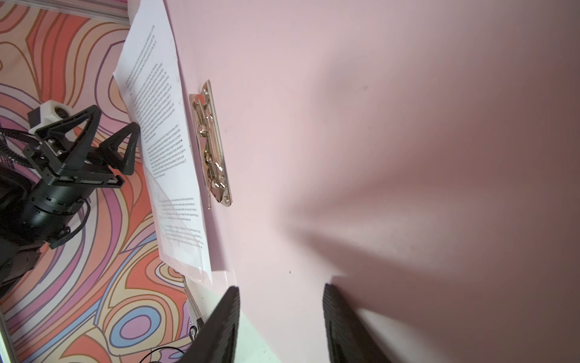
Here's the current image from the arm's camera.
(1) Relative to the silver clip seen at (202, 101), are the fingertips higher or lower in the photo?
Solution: lower
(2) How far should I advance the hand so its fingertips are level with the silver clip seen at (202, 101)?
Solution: roughly 0.117 metres
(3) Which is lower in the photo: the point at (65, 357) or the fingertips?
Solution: the point at (65, 357)
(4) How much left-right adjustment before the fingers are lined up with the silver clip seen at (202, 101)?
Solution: 0.061 metres to the left
